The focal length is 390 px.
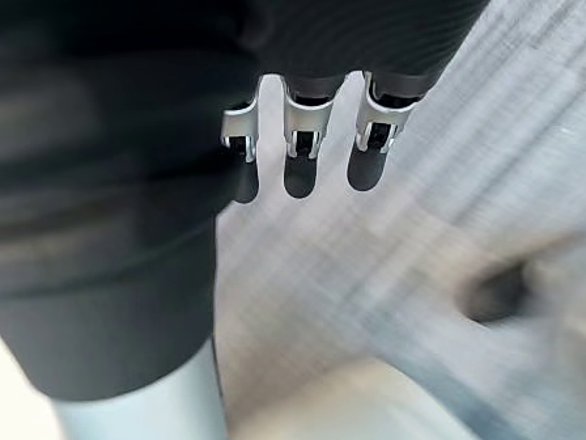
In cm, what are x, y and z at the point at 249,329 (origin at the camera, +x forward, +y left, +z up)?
(64.6, 7.1, -18.0)

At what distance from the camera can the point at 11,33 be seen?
0.040m

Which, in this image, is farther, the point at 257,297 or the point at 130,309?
the point at 257,297

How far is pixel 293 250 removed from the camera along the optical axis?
62.7cm

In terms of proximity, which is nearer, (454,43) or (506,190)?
(454,43)

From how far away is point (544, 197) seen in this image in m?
0.511

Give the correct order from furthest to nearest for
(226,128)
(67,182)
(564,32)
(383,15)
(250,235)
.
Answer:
1. (250,235)
2. (564,32)
3. (226,128)
4. (383,15)
5. (67,182)

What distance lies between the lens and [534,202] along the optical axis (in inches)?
20.23

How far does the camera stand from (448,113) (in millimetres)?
560

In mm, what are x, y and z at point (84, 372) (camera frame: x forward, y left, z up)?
(61, 33, -24)

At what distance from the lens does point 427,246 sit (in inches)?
21.84

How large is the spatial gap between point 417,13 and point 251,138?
93mm

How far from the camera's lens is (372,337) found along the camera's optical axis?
0.572 m

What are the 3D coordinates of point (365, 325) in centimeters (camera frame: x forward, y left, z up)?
(57.6, -10.5, -15.2)

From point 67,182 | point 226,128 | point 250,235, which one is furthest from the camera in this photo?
point 250,235

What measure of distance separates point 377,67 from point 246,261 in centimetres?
58.8

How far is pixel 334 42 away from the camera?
7.6cm

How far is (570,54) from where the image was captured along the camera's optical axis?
512 mm

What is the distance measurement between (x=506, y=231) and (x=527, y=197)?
4.9cm

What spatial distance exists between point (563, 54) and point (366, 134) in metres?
0.502

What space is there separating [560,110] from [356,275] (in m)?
0.332

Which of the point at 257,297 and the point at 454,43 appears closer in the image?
the point at 454,43

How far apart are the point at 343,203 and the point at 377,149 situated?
43.5 centimetres
